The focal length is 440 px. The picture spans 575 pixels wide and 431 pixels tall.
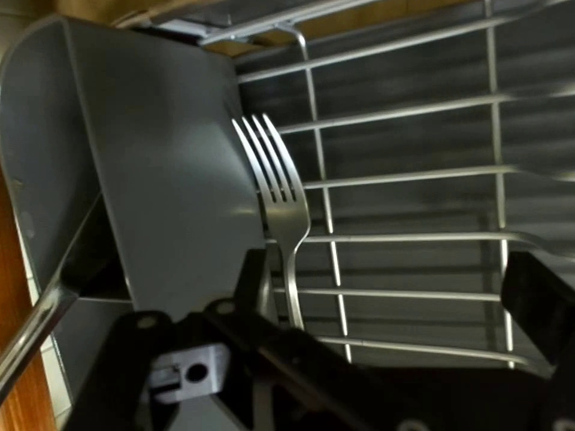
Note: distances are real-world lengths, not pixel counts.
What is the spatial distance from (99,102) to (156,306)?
0.083 metres

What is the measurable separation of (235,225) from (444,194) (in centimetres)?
11.1

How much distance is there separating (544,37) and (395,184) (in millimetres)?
92

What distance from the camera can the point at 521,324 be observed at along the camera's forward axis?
14.4 centimetres

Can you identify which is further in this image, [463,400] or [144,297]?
[144,297]

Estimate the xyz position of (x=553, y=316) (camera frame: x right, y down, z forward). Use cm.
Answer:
(7.8, 3.0, 12.6)

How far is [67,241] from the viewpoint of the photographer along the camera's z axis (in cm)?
19.8

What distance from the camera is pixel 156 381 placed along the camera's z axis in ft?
0.311

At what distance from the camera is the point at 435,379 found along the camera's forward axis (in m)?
0.091

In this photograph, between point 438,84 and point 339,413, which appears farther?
point 438,84

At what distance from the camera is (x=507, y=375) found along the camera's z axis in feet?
0.300

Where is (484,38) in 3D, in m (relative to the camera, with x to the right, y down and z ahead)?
(0.089, -0.080, 0.195)

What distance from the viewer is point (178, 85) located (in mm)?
198

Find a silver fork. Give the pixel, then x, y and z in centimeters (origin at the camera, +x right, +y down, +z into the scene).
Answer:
(287, 218), at (0.0, 0.2, 25.1)

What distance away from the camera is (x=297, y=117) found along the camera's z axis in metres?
0.240

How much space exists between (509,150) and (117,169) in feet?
0.571

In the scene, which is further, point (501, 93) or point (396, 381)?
point (501, 93)

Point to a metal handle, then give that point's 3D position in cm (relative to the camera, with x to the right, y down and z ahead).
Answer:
(27, 350), at (-10.5, 5.5, 18.1)

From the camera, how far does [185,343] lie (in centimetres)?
11.1
